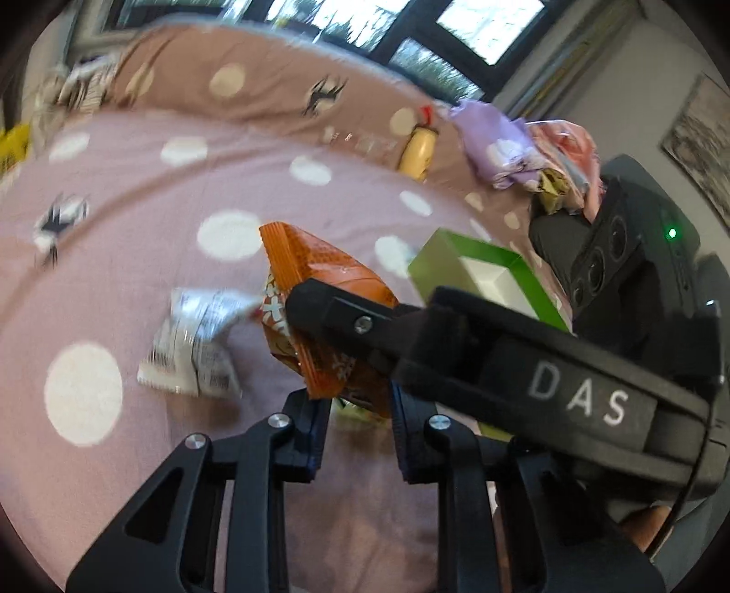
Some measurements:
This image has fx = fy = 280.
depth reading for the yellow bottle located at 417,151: 57 cm
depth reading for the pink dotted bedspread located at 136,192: 20 cm
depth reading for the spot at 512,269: 41 cm
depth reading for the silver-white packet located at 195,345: 13 cm
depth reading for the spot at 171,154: 26 cm
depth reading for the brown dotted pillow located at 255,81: 39 cm
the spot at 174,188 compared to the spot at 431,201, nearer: the spot at 174,188
